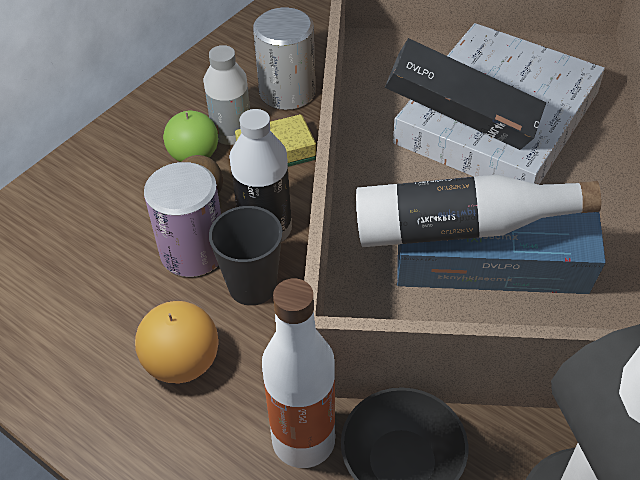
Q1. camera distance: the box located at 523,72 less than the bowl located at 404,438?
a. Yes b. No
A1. b

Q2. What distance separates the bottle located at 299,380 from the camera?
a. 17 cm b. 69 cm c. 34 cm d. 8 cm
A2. b

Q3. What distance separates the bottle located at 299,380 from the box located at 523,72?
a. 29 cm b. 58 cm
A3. b

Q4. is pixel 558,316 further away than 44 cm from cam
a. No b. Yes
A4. b

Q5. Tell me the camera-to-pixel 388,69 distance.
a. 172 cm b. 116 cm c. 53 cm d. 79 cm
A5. b

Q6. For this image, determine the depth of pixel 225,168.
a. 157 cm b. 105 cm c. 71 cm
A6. b

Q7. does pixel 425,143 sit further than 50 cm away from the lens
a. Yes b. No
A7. a

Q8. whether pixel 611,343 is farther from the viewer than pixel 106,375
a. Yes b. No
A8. b

